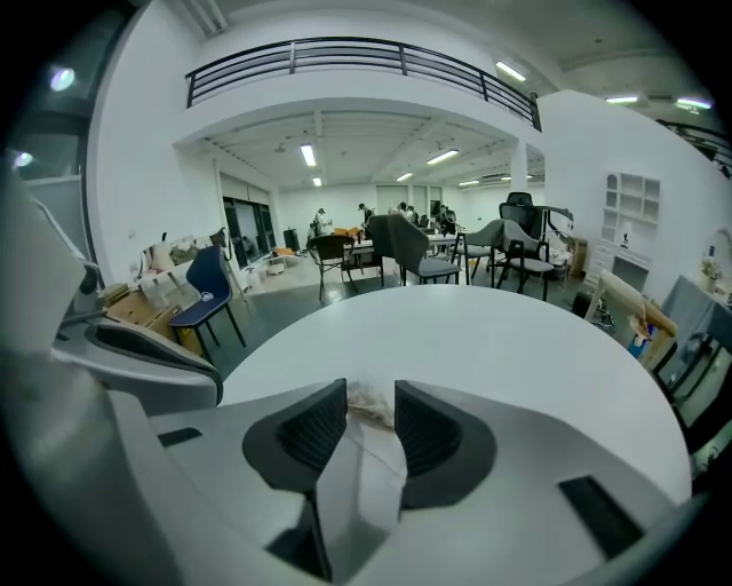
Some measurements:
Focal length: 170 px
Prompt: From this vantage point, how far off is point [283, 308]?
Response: ~182 cm

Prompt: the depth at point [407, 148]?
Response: ~319 cm

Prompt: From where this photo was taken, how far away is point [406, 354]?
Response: ~18 cm

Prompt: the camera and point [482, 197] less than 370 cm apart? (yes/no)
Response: no

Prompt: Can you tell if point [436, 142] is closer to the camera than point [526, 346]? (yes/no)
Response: no

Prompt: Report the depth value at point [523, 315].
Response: ~21 cm

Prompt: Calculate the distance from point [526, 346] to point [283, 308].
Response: ~203 cm

